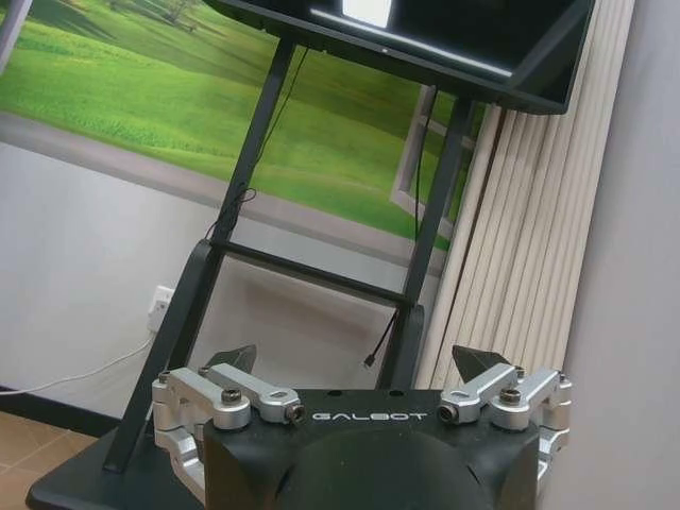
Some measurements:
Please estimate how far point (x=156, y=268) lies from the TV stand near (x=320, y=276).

53.5 cm.

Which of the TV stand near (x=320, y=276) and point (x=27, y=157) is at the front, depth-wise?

The TV stand near (x=320, y=276).

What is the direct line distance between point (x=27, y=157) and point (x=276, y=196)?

70.2 cm.

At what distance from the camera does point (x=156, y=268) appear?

115.7 cm.

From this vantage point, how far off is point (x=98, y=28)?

120.0 cm.

